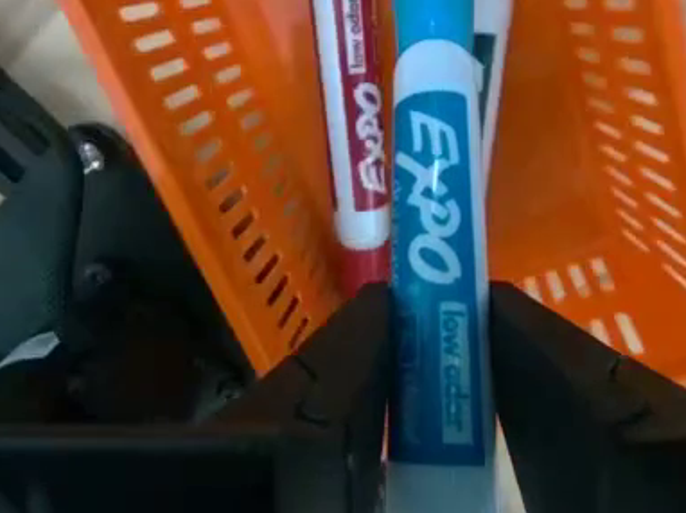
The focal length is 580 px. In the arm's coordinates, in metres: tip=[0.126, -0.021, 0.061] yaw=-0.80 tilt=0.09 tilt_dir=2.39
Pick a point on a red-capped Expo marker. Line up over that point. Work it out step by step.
Red-capped Expo marker: at (345, 79)
Going straight down, the gripper lands at: (442, 311)
Offset right in the picture ≈ -0.027 m
Offset up in the picture ≈ 0.036 m
Picture right, in the arm's axes = (cos(yaw), sin(yaw)) = (cos(-0.80), sin(-0.80)) = (0.697, -0.717)
Picture up, in the arm's axes = (-sin(yaw), cos(yaw)) = (0.717, 0.697)
Move = offset right × picture right + offset up × picture up = -0.027 × (0.697, -0.717) + 0.036 × (0.717, 0.697) = (0.007, 0.044) m
New position = tip + move = (0.126, -0.021) + (0.007, 0.044) = (0.133, 0.023) m
Distance to move = √(0.007² + 0.044²) = 0.045 m
Lined up before moving (within 0.02 m)? 0.045 ≥ 0.02, so no
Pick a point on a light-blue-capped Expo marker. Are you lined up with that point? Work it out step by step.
Light-blue-capped Expo marker: at (431, 223)
Going straight down, the gripper lands at: (442, 311)
Offset right in the picture ≈ -0.002 m
Offset up in the picture ≈ 0.022 m
Picture right, in the arm's axes = (cos(yaw), sin(yaw)) = (cos(-0.80), sin(-0.80)) = (0.697, -0.717)
Picture up, in the arm's axes = (-sin(yaw), cos(yaw)) = (0.717, 0.697)
Move = offset right × picture right + offset up × picture up = -0.002 × (0.697, -0.717) + 0.022 × (0.717, 0.697) = (0.014, 0.017) m
New position = tip + move = (0.126, -0.021) + (0.014, 0.017) = (0.140, -0.004) m
Distance to move = √(0.014² + 0.017²) = 0.022 m
Lined up (within 0.02 m)? 0.022 ≥ 0.02, so no
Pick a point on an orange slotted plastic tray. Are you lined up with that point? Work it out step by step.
Orange slotted plastic tray: at (627, 115)
Going straight down, the gripper lands at: (442, 311)
Offset right in the picture ≈ 0.045 m
Offset up in the picture ≈ 0.028 m
Picture right, in the arm's axes = (cos(yaw), sin(yaw)) = (cos(-0.80), sin(-0.80)) = (0.697, -0.717)
Picture up, in the arm's axes = (-sin(yaw), cos(yaw)) = (0.717, 0.697)
Move = offset right × picture right + offset up × picture up = 0.045 × (0.697, -0.717) + 0.028 × (0.717, 0.697) = (0.051, -0.013) m
New position = tip + move = (0.126, -0.021) + (0.051, -0.013) = (0.177, -0.034) m
Distance to move = √(0.051² + (-0.013)²) = 0.053 m
Lined up (within 0.02 m)? 0.053 ≥ 0.02, so no
